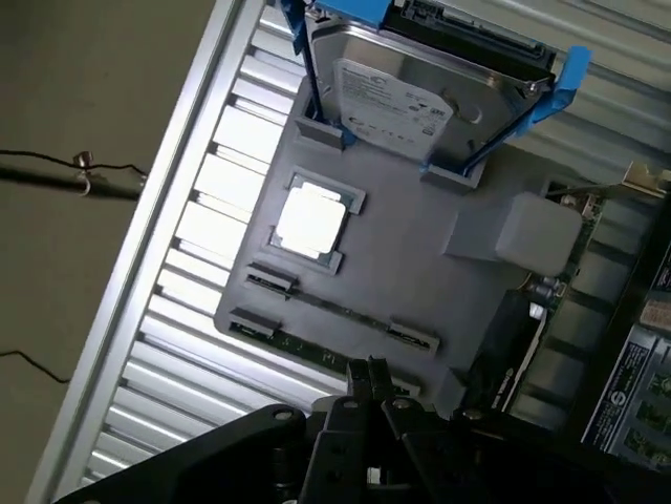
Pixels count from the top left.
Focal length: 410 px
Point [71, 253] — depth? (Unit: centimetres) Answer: 117.6 cm
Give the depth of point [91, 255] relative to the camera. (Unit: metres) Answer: 1.171 m
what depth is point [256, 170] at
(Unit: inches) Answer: 12.4 in
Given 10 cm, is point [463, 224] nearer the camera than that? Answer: Nope
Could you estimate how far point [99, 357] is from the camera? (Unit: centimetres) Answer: 32.7 cm
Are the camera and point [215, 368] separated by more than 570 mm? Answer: Nope
